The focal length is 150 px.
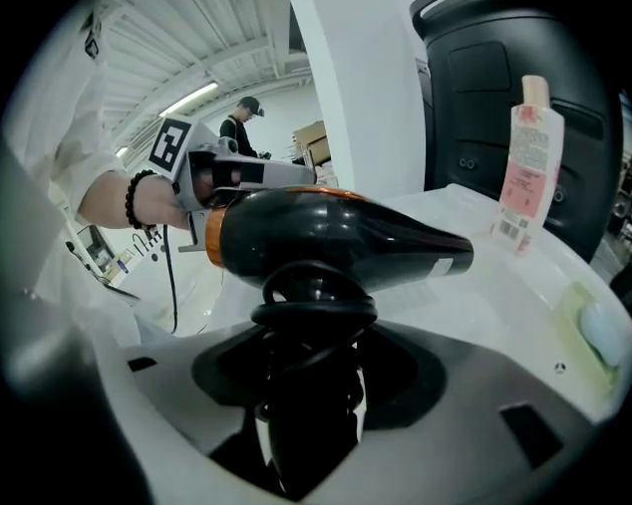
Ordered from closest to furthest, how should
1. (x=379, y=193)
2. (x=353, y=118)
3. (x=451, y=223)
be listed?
1. (x=451, y=223)
2. (x=353, y=118)
3. (x=379, y=193)

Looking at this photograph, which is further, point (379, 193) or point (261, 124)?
point (261, 124)

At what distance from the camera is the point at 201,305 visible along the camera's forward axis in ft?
4.380

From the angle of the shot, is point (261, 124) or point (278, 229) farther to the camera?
point (261, 124)

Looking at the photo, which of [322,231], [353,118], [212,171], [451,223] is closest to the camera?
[322,231]

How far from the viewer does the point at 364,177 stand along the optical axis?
1.207ft

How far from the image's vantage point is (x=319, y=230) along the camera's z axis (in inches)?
3.29

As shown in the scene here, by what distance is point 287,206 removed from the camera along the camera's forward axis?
0.086m

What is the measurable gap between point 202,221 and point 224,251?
0.072 meters

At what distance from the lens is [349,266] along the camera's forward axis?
8.9 centimetres

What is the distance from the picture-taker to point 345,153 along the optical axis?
353 millimetres

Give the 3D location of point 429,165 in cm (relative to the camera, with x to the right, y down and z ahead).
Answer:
(37.9, -28.8, 38.9)

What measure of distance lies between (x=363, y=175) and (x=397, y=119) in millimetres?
183

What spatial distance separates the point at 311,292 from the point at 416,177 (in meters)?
0.497

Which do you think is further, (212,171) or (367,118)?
(367,118)

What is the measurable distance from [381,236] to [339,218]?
0.027 metres

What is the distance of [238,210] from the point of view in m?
0.093

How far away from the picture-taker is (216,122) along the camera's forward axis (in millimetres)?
2502

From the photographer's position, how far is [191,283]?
1.576 meters

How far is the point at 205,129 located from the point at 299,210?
0.147 metres

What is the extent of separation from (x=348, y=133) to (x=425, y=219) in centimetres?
26.3

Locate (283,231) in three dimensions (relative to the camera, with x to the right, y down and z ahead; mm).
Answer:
(-19, -12, 85)

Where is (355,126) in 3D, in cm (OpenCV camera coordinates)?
(9.4, -30.0, 28.7)
